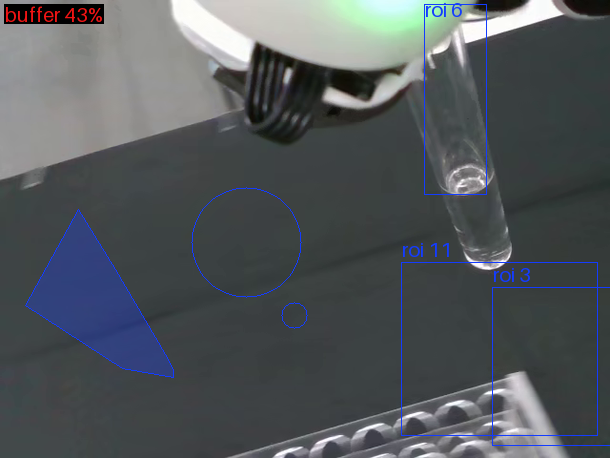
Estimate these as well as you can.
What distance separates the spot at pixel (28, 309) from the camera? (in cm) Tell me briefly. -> The depth is 56.0 centimeters.
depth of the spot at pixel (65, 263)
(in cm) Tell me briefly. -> Its depth is about 60.0 centimeters.
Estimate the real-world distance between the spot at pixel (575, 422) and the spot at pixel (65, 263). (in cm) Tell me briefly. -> Roughly 48.2 centimeters in a straight line.
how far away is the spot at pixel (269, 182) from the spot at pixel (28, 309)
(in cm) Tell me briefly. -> It's about 26.9 centimeters.
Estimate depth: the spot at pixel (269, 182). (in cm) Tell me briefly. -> 63.9 centimeters, roughly.
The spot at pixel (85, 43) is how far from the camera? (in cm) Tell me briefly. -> Somewhere near 107.0 centimeters.
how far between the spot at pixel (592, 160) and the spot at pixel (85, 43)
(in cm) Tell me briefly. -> approx 88.8 centimeters
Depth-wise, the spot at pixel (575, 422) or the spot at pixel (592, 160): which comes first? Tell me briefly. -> It looks like the spot at pixel (575, 422) is nearer.
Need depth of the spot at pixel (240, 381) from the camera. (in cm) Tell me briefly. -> 45.2 centimeters, roughly.
